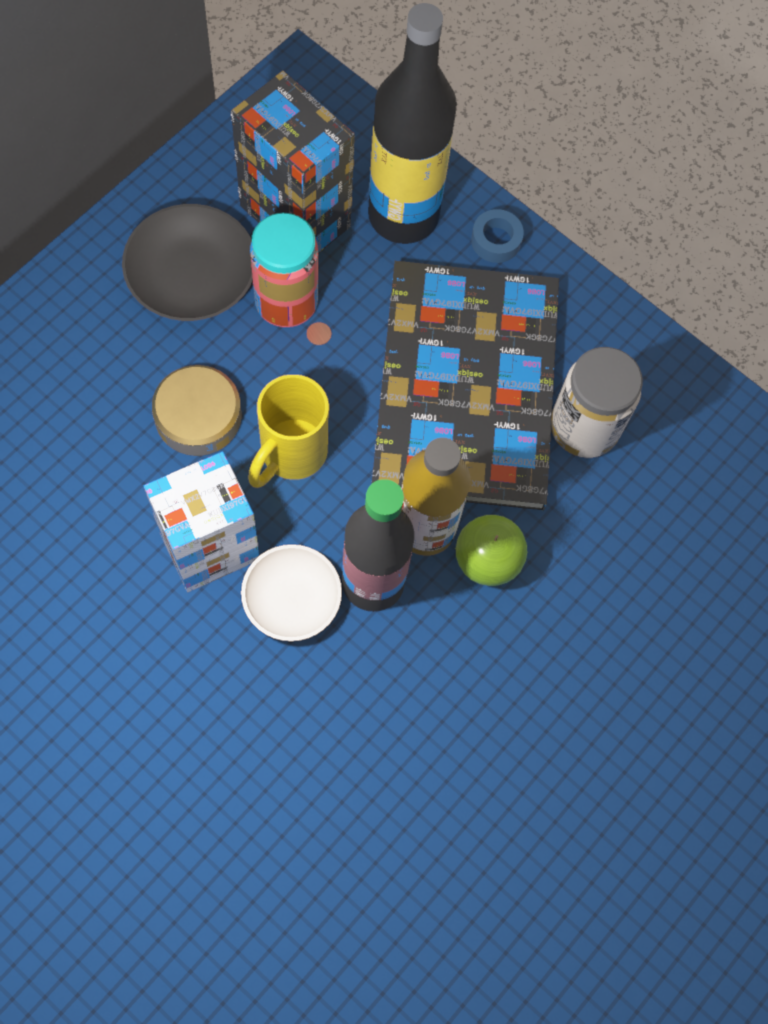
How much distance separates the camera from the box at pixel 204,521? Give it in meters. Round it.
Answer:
1.1
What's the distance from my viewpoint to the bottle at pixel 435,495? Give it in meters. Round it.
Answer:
1.2
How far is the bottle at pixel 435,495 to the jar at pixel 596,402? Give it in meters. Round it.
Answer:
0.2
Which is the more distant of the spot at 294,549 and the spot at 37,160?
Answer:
spot at 37,160
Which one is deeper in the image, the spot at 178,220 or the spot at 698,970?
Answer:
spot at 178,220
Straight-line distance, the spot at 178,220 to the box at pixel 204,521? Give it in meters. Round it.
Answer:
0.4
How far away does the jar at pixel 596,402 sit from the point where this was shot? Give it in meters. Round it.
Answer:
1.2
